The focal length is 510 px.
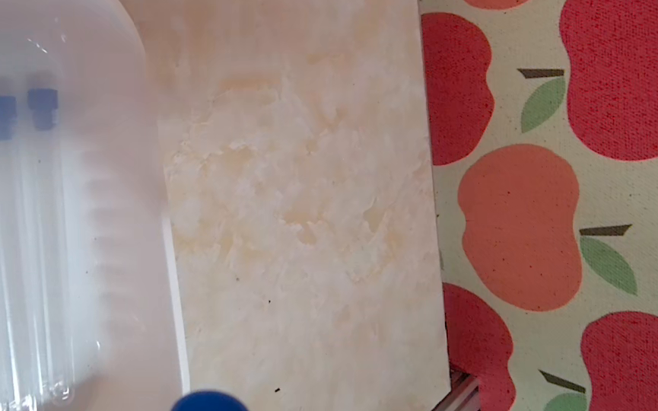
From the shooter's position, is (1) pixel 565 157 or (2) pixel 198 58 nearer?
(2) pixel 198 58

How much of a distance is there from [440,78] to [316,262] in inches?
14.19

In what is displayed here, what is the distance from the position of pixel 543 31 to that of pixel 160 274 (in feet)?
1.832

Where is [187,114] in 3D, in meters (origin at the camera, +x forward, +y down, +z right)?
(0.340, -0.060, -0.099)

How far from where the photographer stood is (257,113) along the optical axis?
40.0cm

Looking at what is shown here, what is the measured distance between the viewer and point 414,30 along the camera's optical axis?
2.034ft

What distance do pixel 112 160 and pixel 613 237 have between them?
1.892 ft

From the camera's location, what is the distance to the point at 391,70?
57.8 centimetres

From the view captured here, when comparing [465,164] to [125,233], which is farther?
[465,164]

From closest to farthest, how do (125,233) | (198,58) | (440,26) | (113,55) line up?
(113,55), (125,233), (198,58), (440,26)

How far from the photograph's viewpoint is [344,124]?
0.502 m

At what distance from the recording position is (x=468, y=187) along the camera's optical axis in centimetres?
72.9

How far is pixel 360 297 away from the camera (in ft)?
1.740

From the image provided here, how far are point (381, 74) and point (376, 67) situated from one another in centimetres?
1.1

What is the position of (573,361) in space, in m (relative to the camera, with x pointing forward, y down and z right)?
(0.705, 0.165, 0.269)

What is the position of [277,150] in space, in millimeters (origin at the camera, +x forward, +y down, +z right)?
(421, -43, -45)

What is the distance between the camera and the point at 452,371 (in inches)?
30.39

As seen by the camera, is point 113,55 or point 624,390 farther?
point 624,390

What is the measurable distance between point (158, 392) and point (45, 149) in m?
0.136

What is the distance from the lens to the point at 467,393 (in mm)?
743

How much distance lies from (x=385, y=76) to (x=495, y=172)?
219mm

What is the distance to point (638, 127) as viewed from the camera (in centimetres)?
62.5

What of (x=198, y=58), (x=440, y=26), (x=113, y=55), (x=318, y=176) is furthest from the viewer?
(x=440, y=26)
